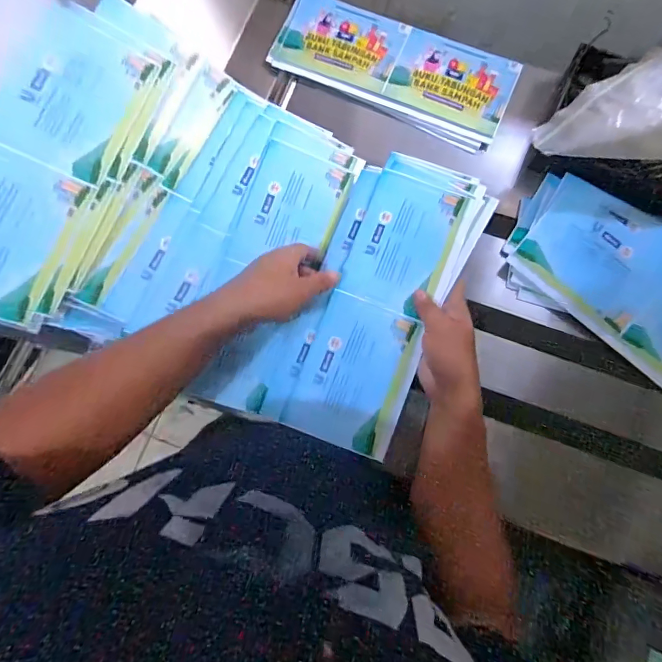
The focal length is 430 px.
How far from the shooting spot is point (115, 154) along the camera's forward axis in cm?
48.1

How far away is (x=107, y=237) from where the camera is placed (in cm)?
49.5

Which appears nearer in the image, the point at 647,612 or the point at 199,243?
the point at 199,243

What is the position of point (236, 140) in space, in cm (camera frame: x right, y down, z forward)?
(-11.2, -23.2, 52.0)

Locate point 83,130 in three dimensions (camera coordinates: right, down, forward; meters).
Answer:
(-0.255, -0.211, 0.469)

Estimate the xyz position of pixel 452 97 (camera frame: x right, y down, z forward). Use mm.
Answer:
(157, -303, 517)

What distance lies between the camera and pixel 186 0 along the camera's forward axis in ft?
1.736

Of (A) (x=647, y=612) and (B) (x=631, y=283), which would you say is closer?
(B) (x=631, y=283)

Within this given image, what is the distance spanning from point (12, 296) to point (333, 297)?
0.315 meters

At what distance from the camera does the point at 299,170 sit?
1.692 ft

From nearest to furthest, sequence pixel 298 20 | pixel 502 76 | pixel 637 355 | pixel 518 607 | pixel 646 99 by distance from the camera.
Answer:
pixel 646 99, pixel 637 355, pixel 502 76, pixel 298 20, pixel 518 607

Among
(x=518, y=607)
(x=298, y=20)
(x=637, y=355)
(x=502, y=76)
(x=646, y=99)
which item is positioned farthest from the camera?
(x=518, y=607)

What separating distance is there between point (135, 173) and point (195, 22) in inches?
8.72

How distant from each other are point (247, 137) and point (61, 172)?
0.194 m

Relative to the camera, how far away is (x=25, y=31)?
1.433ft

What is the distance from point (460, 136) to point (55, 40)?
0.450 m

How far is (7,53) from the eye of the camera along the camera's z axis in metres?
0.435

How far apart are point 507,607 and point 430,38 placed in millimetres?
865

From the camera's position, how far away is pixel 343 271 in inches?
18.96

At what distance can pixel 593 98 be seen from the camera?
0.420 meters

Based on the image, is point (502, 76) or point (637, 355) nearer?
point (637, 355)

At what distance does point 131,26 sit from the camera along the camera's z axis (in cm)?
47.9

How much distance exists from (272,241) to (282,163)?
0.096m
